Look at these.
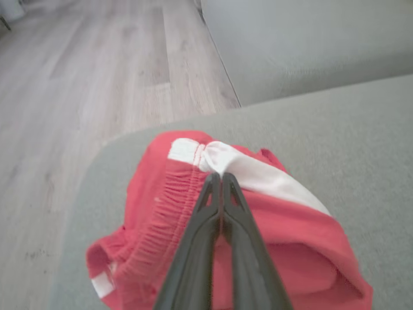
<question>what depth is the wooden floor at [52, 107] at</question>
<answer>44.1 inches.</answer>
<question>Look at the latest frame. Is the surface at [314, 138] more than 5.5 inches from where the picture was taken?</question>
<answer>Yep.</answer>
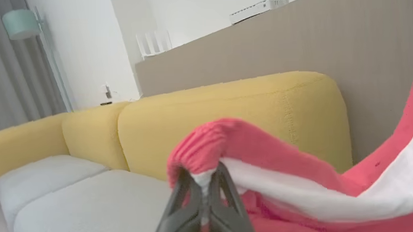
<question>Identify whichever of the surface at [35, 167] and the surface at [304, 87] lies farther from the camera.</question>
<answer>The surface at [35, 167].</answer>
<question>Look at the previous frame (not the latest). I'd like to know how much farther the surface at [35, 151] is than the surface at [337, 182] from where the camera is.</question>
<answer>27.9 inches.</answer>
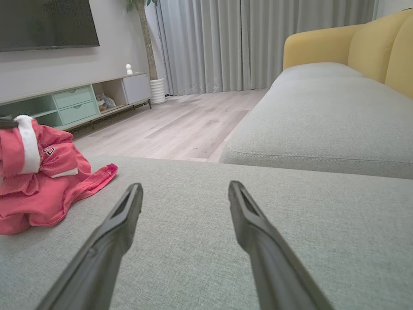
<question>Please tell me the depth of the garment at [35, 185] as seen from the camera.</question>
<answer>10.4 inches.</answer>
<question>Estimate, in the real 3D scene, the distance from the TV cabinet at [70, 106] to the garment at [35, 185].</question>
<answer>81.1 inches.</answer>
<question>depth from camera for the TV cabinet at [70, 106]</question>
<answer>76.7 inches.</answer>
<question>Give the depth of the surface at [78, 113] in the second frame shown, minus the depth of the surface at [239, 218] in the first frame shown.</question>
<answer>85.2 inches.</answer>
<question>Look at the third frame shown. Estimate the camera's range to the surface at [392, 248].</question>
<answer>7.3 inches.</answer>
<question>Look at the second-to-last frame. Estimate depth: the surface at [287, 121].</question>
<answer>29.6 inches.</answer>
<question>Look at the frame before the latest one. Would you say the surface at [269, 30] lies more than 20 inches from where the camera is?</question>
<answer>Yep.</answer>
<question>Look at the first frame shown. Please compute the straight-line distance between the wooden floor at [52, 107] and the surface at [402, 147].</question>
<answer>54.1 inches.</answer>
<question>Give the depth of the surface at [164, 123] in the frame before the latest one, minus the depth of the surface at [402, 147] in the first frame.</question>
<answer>37.3 inches.</answer>
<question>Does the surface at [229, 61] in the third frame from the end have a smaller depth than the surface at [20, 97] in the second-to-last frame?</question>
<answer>Yep.</answer>
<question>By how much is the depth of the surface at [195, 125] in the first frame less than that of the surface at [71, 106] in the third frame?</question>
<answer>63.7 inches.</answer>
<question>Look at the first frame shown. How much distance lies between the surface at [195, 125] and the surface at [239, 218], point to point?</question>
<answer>10.8 inches.</answer>
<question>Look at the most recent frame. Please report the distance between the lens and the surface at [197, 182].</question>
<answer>12.8 inches.</answer>
